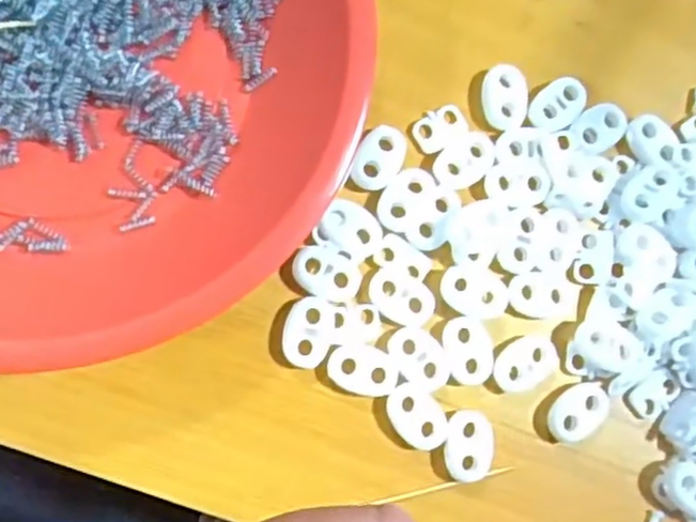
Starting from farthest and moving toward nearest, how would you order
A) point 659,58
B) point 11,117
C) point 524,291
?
point 659,58, point 524,291, point 11,117

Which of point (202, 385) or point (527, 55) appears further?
point (527, 55)

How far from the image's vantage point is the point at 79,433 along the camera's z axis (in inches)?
8.70

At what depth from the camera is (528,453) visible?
0.797 ft

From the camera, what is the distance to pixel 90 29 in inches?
8.98

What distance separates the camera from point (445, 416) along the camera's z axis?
0.237m

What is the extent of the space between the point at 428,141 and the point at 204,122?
0.246ft

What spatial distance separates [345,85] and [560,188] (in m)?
0.083

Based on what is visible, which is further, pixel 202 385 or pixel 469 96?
pixel 469 96

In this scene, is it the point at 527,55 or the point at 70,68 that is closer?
the point at 70,68

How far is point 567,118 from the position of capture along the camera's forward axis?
10.04 inches

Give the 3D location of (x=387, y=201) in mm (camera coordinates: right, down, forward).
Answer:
(13, -20, 241)

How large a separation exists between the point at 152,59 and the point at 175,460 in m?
0.126

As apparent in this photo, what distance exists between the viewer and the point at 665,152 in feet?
0.847

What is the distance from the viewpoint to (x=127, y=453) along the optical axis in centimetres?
22.3

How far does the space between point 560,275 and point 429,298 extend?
47mm

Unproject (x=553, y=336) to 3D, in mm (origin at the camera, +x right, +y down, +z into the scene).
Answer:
(71, 26, 252)

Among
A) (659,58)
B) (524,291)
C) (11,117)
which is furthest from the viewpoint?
(659,58)

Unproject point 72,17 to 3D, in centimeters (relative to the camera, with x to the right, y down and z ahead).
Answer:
(-8.5, -7.5, 22.6)

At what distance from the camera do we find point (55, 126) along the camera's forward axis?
22.5 centimetres

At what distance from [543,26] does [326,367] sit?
144mm

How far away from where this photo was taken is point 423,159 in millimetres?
249

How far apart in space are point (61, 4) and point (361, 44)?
9.3 cm
